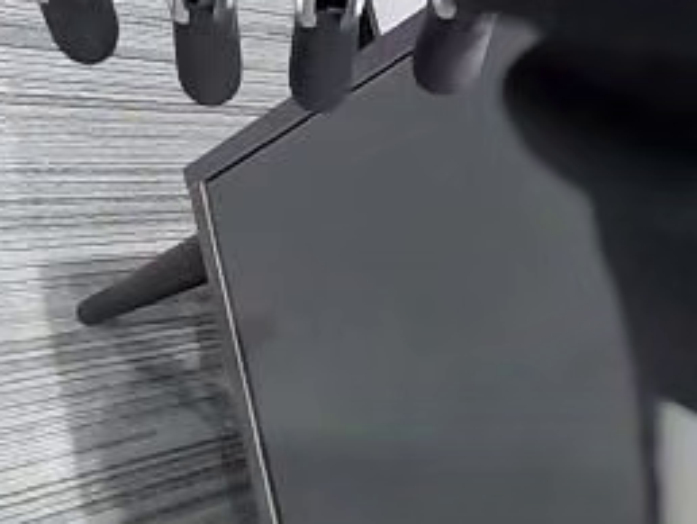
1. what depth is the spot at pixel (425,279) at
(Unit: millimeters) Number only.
428
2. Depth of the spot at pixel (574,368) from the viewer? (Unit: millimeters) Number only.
376
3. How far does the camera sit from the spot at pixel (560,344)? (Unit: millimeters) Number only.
379
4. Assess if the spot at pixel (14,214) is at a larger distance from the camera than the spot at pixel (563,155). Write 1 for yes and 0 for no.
1
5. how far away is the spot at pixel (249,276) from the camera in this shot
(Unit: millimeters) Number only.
532
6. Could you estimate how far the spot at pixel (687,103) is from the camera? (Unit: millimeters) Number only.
65
